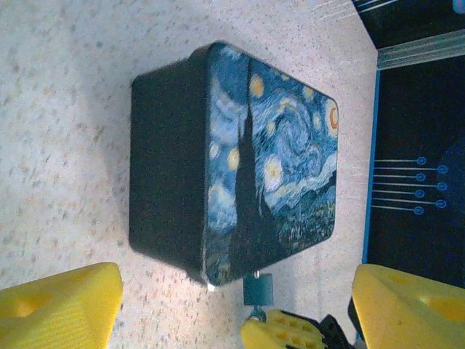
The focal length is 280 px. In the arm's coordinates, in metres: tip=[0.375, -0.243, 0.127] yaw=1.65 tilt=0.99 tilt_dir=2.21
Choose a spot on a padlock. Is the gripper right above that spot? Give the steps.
Padlock: pixel (257, 289)
Where the gripper would land: (81, 230)
Gap right in the picture ≈ 0.118 m
Gap up in the picture ≈ -0.060 m
Picture right, in the arm's axes = (cos(yaw), sin(yaw)) = (cos(1.65), sin(1.65)) = (-0.079, 0.997)
Picture up, in the arm's axes = (-sin(yaw), cos(yaw)) = (-0.997, -0.079)
Move = gap right × picture right + gap up × picture up = 0.118 × (-0.079, 0.997) + (-0.060) × (-0.997, -0.079) = (0.050, 0.122) m
Goal = tip + move = (0.375, -0.243) + (0.050, 0.122) = (0.425, -0.121) m
Length of the move = √(0.050² + 0.122²) = 0.132 m
Lined up (within 0.02 m)? 0.132 ≥ 0.02, so no
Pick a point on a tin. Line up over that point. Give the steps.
Tin: pixel (232, 161)
Where the gripper would land: (81, 230)
Gap right in the picture ≈ 0.046 m
Gap up in the picture ≈ 0.040 m
Picture right, in the arm's axes = (cos(yaw), sin(yaw)) = (cos(1.65), sin(1.65)) = (-0.079, 0.997)
Picture up, in the arm's axes = (-sin(yaw), cos(yaw)) = (-0.997, -0.079)
Move = gap right × picture right + gap up × picture up = 0.046 × (-0.079, 0.997) + 0.040 × (-0.997, -0.079) = (-0.044, 0.043) m
Goal = tip + move = (0.375, -0.243) + (-0.044, 0.043) = (0.331, -0.200) m
Length of the move = √((-0.044)² + 0.043²) = 0.062 m
Already lined up (within 0.02 m)? 0.062 ≥ 0.02, so no
